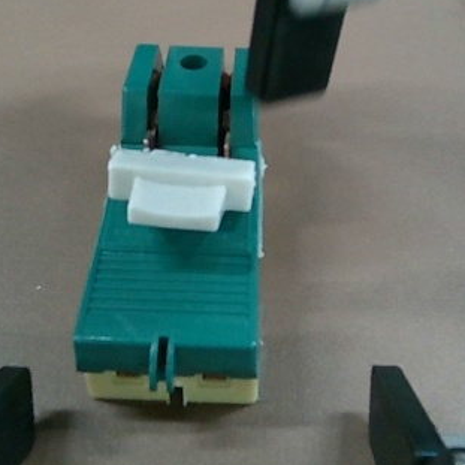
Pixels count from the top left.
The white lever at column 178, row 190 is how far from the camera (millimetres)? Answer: 146 millimetres.
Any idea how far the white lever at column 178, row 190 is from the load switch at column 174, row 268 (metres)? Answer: 0.020 metres.
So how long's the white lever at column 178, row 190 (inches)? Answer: 1.5 inches.
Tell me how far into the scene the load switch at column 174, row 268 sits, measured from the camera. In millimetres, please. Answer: 147 millimetres.
